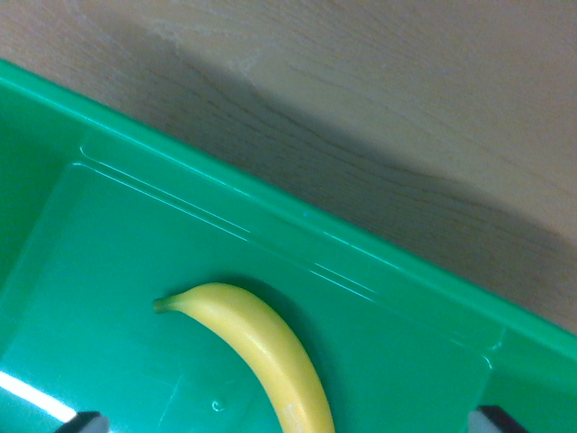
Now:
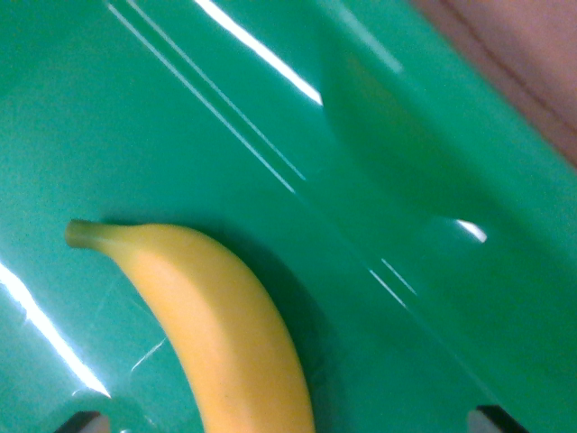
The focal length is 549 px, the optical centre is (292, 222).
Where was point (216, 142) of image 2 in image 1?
[210, 234]
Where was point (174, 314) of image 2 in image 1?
[224, 325]
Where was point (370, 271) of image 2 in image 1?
[311, 270]
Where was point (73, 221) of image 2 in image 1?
[154, 300]
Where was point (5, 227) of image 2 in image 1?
[117, 318]
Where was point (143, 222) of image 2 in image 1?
[188, 288]
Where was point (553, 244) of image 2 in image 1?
[346, 245]
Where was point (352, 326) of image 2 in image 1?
[312, 300]
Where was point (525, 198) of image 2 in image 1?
[333, 235]
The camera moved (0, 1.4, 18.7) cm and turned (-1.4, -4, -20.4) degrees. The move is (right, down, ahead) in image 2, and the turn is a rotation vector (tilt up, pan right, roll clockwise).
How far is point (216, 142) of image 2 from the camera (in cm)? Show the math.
Same point in image 1: (210, 234)
Lens distortion: small
Without the rotation = (210, 234) rotated by (1.4, 4, 20.4) degrees = (251, 198)
Parallax in y = 198 - 142 = 56 px
Pixels from centre = 198 - 222 = -24 px
Depth = (focal length * move down - pixels from centre * move ahead) / parallax = (549 * 1.4 - (-24) * 18.7) / 56 = (768.6 - (-448.8)) / 56 = 1217.4 / 56 = 21.7 cm
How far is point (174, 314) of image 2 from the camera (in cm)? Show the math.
Same point in image 1: (224, 325)
Lens distortion: small
Without the rotation = (224, 325) rotated by (1.4, 4, 20.4) degrees = (233, 288)
Parallax in x = 233 - 174 = 59 px
Pixels from centre = 233 - 292 = -59 px
Depth = (focal length * move right - pixels from centre * move ahead) / parallax = (549 * 0 - (-59) * 18.7) / 59 = (0 - (-1103.3)) / 59 = 1103.3 / 59 = 18.7 cm
